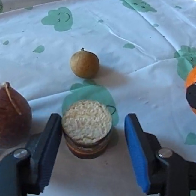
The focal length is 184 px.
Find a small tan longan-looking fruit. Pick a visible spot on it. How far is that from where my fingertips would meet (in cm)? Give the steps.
Where the fingertips would meet: at (92, 119), depth ≈ 13.1 cm
Small tan longan-looking fruit: at (84, 64), depth ≈ 16.1 cm
Ahead = object depth − fingertip depth = 16.1 − 13.1 = 3.0 cm
Right of the fingertips ≈ -0.7 cm
Down from the fingertips ≈ -4.2 cm
Total distance = √(ahead² + right² + down²) = √(3.0² + (-0.7)² + (-4.2)²) = 5.2 cm
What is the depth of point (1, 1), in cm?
26.6
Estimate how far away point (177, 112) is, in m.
0.14
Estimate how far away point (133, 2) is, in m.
0.28
